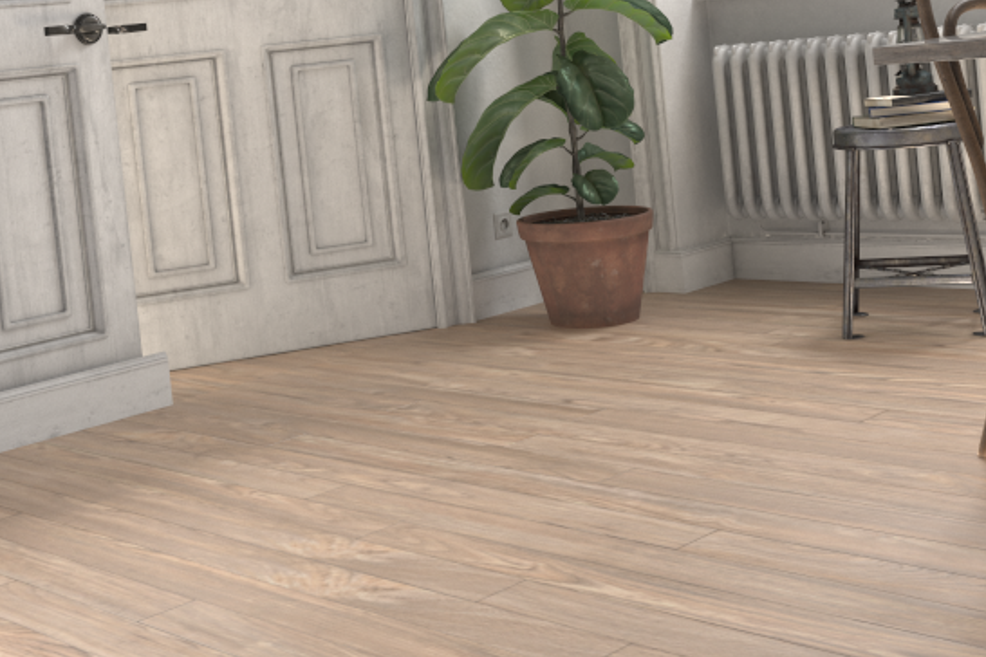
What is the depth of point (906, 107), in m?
4.122
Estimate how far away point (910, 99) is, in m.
4.122
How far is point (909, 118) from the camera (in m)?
4.128
